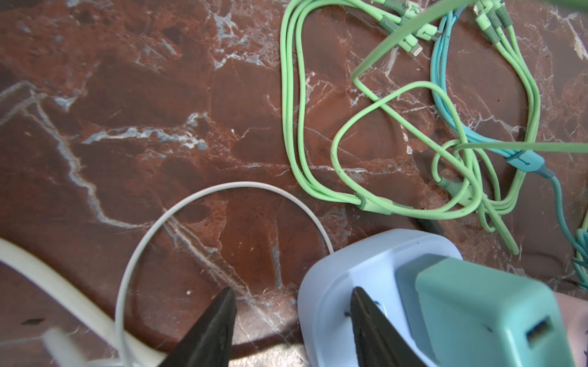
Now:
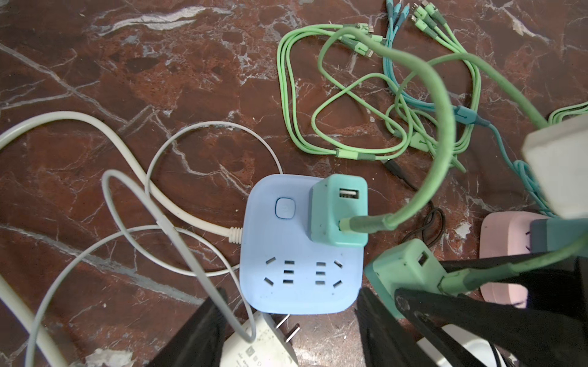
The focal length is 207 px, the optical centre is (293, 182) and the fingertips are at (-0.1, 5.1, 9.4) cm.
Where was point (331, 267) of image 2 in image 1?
out of view
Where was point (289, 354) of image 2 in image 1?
out of view
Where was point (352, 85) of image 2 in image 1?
[390, 97]
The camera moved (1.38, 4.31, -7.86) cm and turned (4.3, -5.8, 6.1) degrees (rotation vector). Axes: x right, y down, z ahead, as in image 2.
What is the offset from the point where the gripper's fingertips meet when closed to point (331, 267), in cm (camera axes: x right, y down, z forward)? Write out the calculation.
In image 1: out of view, so can't triangulate
Estimated depth ≈ 16.2 cm
Right of the camera ≈ 3.0 cm
Down from the camera ≈ 6.2 cm
From the fingertips = (right, down, depth) - fingertips = (3.0, 6.2, 16.2) - (-0.1, 5.1, 9.4) = (3.1, 1.1, 6.8) cm
Is that point where the fingertips would close? no
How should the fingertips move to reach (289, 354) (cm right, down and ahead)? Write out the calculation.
In image 1: out of view, so can't triangulate
Estimated depth ≈ 15.2 cm
Right of the camera ≈ -0.3 cm
Down from the camera ≈ 11.9 cm
From the fingertips = (right, down, depth) - fingertips = (-0.3, 11.9, 15.2) - (-0.1, 5.1, 9.4) = (-0.2, 6.8, 5.8) cm
Is that point where the fingertips would close? no
